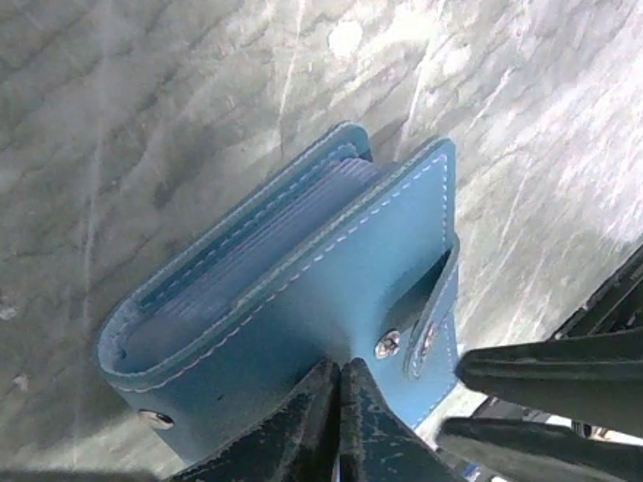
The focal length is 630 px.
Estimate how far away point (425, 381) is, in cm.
18.1
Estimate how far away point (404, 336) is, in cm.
16.2
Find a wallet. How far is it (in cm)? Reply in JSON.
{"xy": [320, 279], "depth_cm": 12.2}
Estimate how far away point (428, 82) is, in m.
0.146
